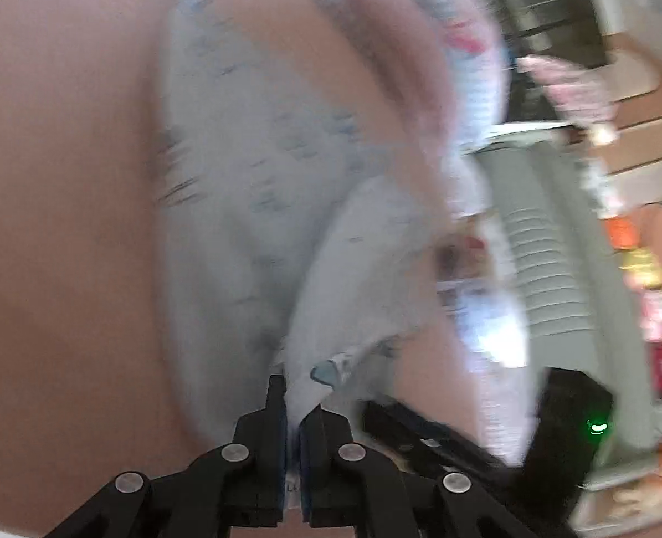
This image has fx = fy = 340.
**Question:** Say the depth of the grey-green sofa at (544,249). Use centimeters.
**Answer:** 120.6

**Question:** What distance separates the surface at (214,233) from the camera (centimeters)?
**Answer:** 15.3

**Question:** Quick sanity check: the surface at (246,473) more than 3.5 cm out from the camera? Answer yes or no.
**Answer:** Yes

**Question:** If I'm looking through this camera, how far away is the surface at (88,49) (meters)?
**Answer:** 0.129

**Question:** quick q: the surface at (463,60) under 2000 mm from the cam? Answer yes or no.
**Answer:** Yes

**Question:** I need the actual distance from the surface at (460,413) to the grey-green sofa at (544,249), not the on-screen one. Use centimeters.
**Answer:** 102.7

